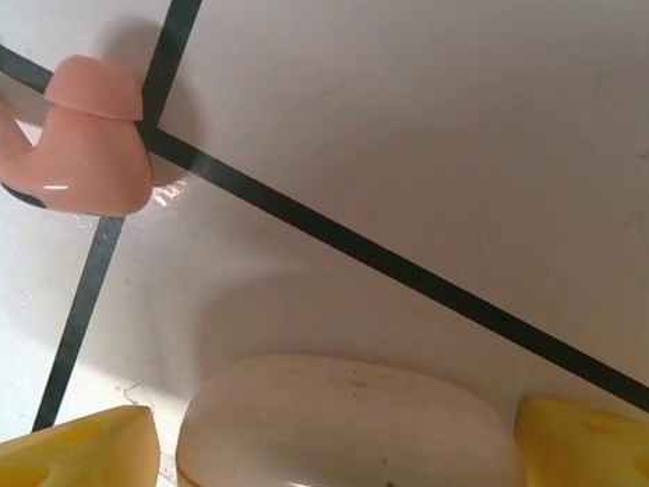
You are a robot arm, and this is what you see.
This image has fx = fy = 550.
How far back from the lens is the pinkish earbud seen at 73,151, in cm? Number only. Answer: 7.2
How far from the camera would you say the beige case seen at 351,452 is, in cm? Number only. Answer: 7.5
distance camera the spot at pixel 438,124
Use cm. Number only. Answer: 7.4
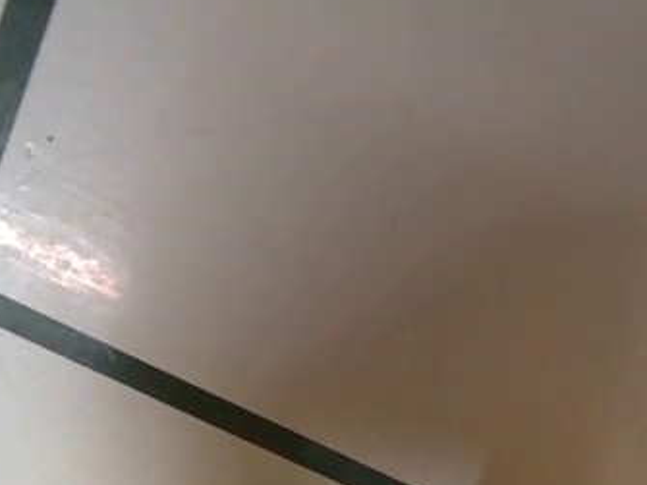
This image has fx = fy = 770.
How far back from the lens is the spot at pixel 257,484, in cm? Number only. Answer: 8.9
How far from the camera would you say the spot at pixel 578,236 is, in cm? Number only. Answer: 7.4
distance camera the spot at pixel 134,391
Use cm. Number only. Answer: 8.4
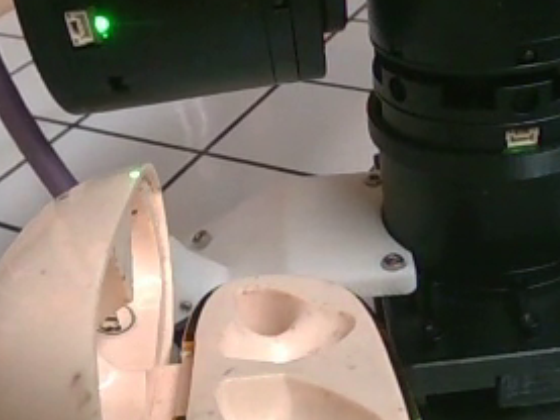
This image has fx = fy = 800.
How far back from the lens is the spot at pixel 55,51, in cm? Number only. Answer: 15.9
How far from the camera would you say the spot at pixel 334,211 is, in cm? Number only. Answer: 22.4
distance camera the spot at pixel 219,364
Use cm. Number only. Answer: 8.2
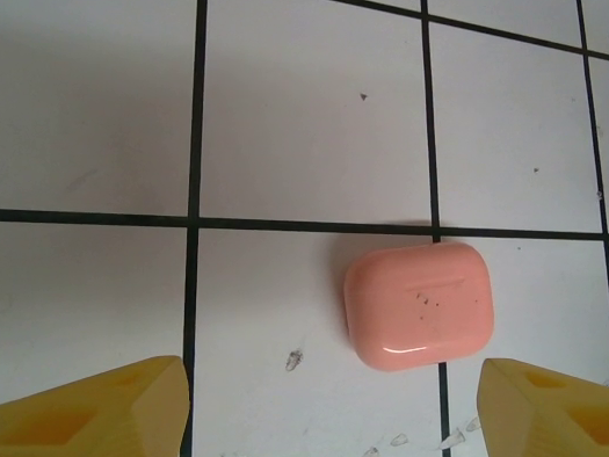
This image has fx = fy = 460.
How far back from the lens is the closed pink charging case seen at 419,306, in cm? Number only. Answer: 16.4
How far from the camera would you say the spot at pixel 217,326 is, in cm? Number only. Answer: 16.3
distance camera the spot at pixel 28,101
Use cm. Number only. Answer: 15.3
